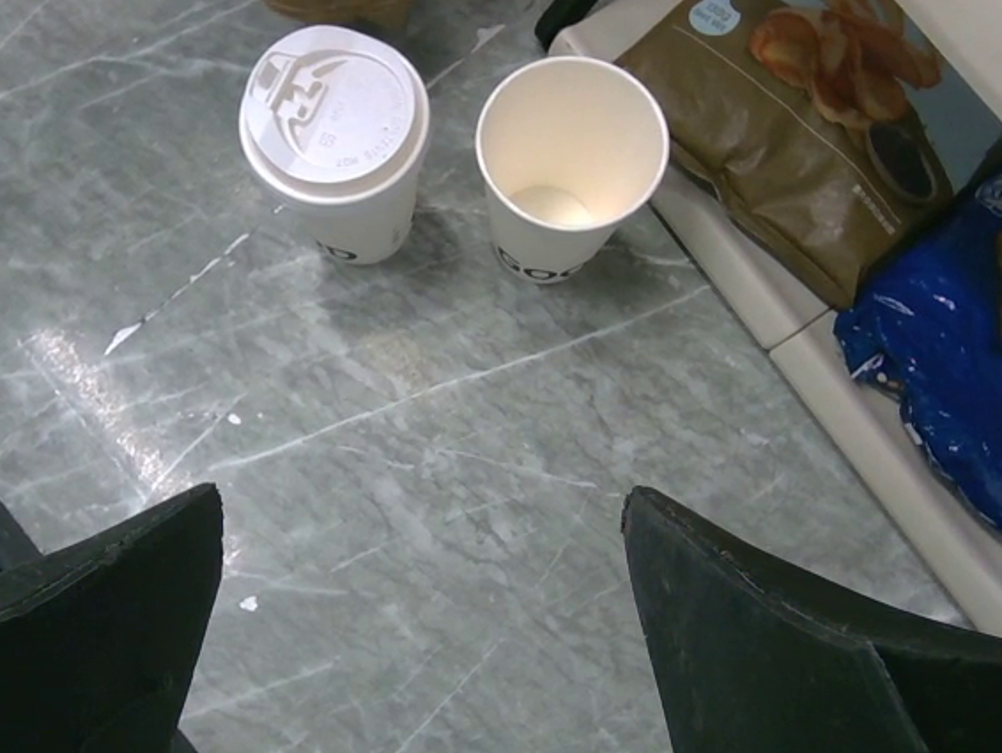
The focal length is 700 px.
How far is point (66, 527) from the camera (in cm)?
40.3
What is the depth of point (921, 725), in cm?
5.6
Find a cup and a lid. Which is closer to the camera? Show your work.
Cup: pixel (570, 135), depth ≈ 37.1 cm
Lid: pixel (331, 100), depth ≈ 31.8 cm
Compare the depths: 31.8 < 37.1
Closer to the camera: lid
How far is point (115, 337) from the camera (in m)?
0.421
